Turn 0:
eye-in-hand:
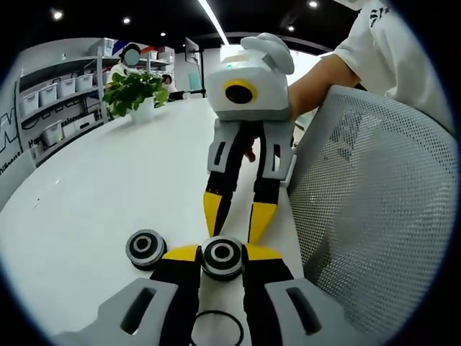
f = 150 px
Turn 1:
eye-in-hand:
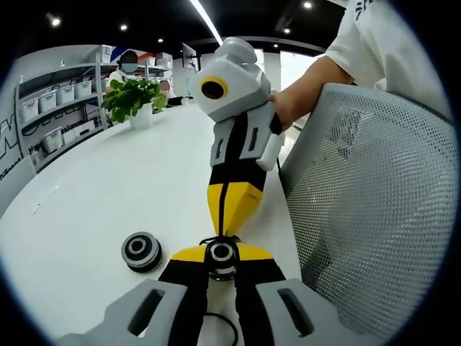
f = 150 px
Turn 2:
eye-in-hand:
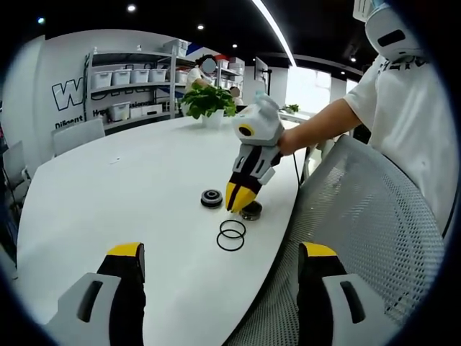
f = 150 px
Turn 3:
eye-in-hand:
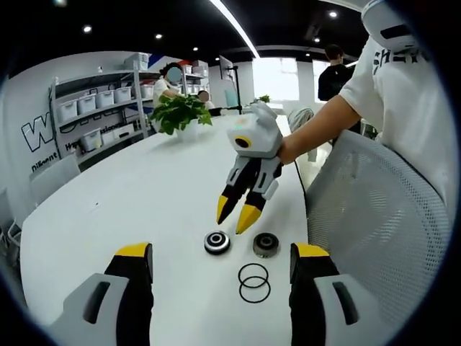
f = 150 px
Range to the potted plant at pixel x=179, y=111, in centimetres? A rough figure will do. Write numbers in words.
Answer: Seventy-seven centimetres
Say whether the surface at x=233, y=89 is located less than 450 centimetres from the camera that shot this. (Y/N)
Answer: Y
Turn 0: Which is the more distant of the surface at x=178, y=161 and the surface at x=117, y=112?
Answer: The surface at x=117, y=112
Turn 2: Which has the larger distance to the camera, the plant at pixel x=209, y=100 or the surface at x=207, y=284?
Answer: The plant at pixel x=209, y=100
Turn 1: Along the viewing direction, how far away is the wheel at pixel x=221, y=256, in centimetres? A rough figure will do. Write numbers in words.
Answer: Twelve centimetres
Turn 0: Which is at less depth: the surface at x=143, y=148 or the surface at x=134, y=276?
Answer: The surface at x=134, y=276
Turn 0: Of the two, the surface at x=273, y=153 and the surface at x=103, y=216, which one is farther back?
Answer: The surface at x=103, y=216
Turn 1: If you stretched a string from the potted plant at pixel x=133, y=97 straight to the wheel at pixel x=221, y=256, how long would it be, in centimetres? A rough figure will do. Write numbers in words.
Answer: Seventy-nine centimetres
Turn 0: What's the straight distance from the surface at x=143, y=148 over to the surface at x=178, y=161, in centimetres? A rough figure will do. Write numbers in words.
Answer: Sixteen centimetres
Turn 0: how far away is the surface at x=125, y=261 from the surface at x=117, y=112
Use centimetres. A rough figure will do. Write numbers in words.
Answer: Seventy-seven centimetres
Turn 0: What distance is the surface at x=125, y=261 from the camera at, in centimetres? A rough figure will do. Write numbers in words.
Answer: Twelve centimetres
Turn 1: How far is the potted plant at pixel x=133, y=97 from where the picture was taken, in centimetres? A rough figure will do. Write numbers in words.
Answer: Fifty-seven centimetres
